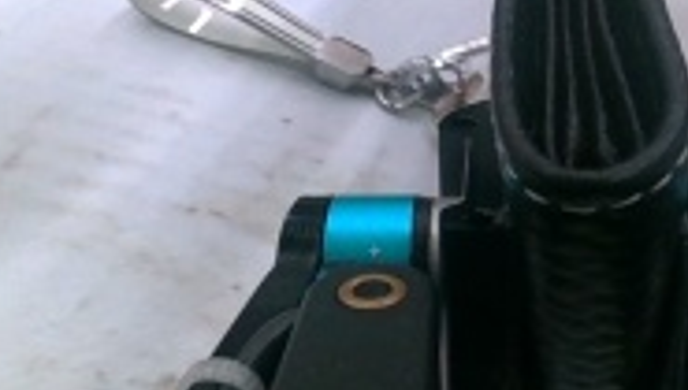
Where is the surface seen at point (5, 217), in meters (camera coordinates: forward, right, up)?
(0.238, -0.089, -0.006)

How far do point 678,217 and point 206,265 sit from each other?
16.9 cm

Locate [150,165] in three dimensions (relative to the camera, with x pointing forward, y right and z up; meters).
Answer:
(0.255, -0.056, 0.009)

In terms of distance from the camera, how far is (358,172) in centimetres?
25.7

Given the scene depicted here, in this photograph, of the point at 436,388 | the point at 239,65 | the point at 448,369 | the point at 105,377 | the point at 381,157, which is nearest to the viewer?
the point at 436,388

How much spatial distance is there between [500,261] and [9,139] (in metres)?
0.212

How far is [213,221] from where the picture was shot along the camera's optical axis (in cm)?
24.0

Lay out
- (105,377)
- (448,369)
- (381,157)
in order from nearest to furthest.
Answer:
(448,369), (105,377), (381,157)

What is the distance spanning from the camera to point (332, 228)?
91 mm

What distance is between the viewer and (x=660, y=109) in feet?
0.236

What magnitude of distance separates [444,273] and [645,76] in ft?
0.092

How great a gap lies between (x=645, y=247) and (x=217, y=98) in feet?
0.720

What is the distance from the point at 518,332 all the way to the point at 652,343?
1.4 centimetres

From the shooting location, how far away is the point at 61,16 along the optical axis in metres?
0.305

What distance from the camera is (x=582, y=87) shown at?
75mm

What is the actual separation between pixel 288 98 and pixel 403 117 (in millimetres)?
39

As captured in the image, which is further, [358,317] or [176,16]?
[176,16]

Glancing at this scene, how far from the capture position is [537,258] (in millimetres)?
77

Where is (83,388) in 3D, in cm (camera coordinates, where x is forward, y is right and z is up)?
(20.2, -5.8, -4.4)

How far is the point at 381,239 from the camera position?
0.294 ft

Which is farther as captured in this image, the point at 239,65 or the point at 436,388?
the point at 239,65

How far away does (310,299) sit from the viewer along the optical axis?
7.6 cm
